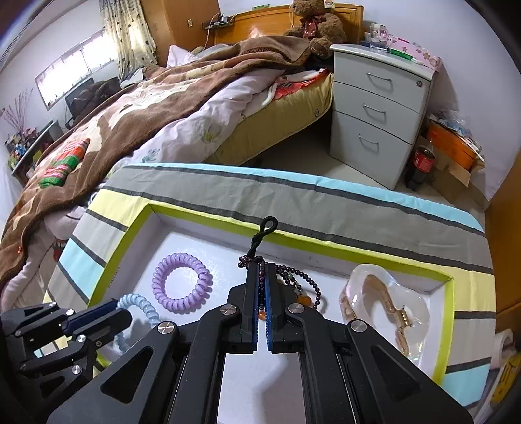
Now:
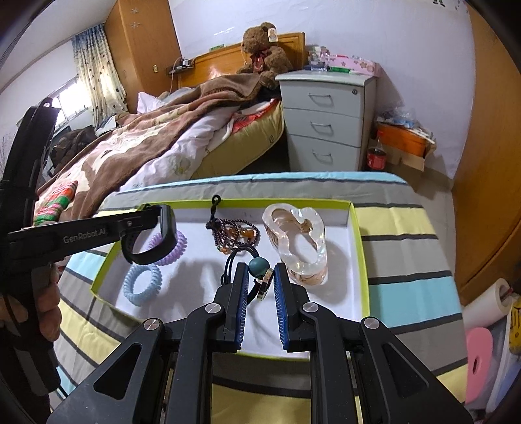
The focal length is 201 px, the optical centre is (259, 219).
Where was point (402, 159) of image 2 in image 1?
[449, 168]
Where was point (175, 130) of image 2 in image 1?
[206, 88]
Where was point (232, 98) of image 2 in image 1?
[277, 61]
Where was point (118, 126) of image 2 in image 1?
[144, 79]
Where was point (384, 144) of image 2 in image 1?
[434, 147]
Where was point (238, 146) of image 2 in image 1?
[279, 115]
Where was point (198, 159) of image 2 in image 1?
[231, 126]
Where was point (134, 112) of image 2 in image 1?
[164, 65]
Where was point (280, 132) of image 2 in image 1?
[327, 107]
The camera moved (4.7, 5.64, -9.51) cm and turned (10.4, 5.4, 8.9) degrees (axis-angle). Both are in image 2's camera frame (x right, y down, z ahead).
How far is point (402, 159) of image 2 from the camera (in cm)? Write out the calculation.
Same point in image 1: (449, 168)
Lens distortion: too large to triangulate
Depth by eye ≈ 80.0 cm
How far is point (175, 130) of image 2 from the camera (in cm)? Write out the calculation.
Same point in image 1: (206, 88)
Lens distortion: too large to triangulate
Depth by eye ≈ 75.9 cm
